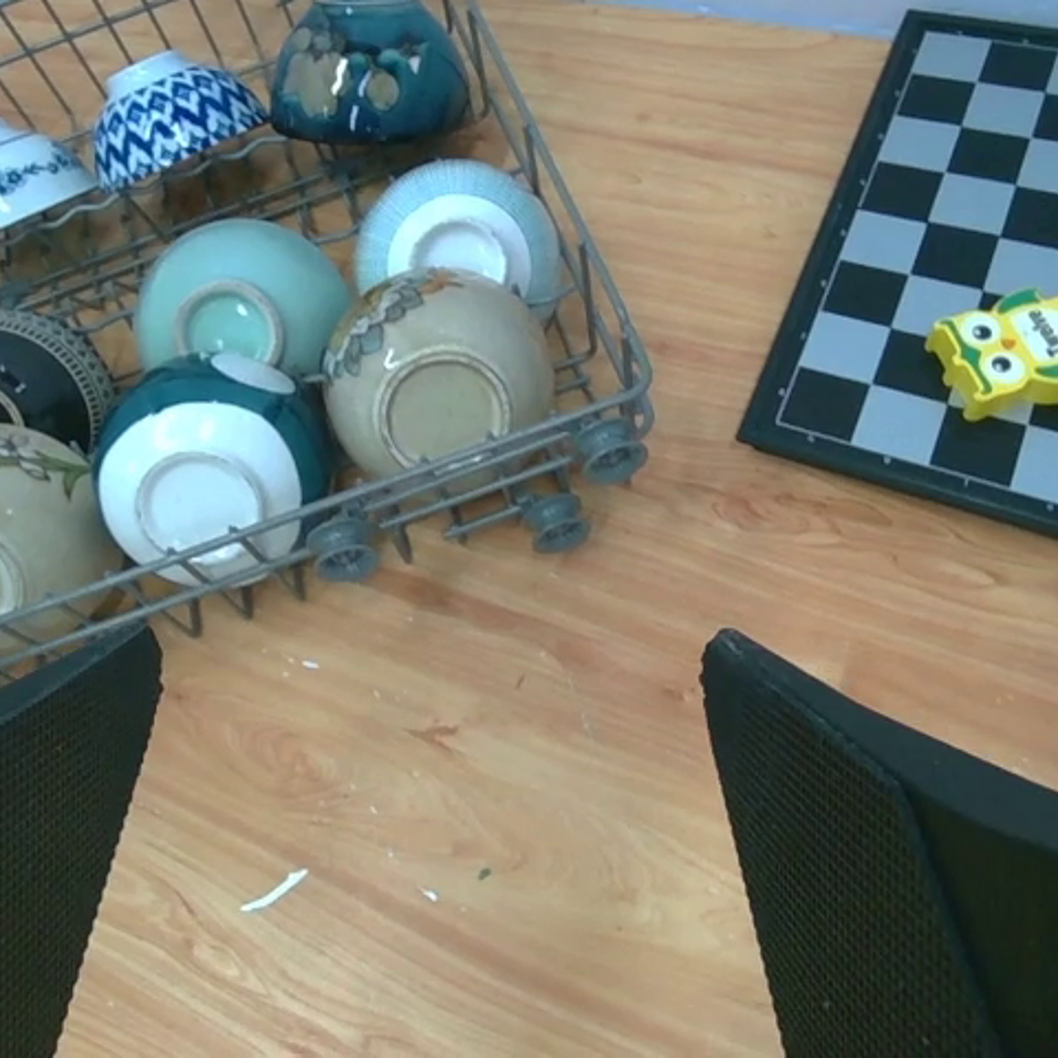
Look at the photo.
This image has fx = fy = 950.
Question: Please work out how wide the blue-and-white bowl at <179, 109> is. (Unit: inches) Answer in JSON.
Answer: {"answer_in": 3.5}

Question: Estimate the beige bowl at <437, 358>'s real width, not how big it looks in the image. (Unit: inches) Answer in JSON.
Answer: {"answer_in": 4.1}

